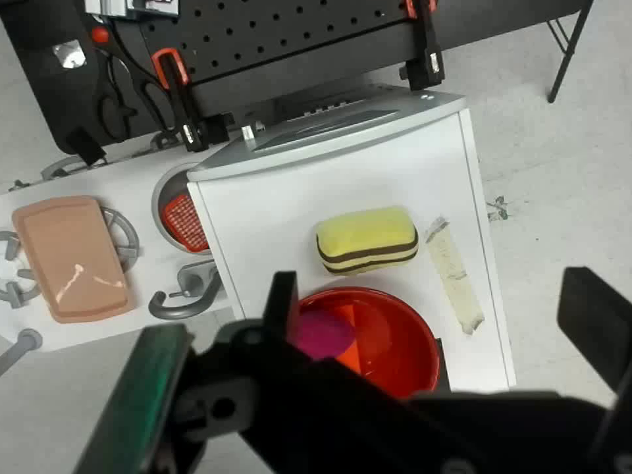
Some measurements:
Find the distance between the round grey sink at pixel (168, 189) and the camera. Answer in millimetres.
It's roughly 840 mm from the lens.
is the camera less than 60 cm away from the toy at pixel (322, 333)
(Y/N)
Y
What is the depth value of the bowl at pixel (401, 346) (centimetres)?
Looks like 45.6 cm.
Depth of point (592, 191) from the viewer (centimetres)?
Point (592, 191) sits about 122.5 cm away.
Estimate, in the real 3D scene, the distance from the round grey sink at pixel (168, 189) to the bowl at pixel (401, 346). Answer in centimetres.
My estimate is 54.1 cm.
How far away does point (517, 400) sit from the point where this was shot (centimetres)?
Somewhere near 9.4 cm.
